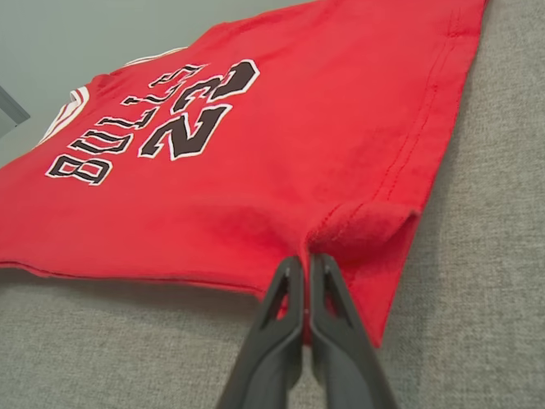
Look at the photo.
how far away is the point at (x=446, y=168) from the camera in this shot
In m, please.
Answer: 0.154 metres
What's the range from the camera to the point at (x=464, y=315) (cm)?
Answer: 11.8 centimetres
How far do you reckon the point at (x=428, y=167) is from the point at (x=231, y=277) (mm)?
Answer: 83 millimetres
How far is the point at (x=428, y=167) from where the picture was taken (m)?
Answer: 0.149 metres
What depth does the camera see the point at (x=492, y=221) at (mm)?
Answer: 132 millimetres
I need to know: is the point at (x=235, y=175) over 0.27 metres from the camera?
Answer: No
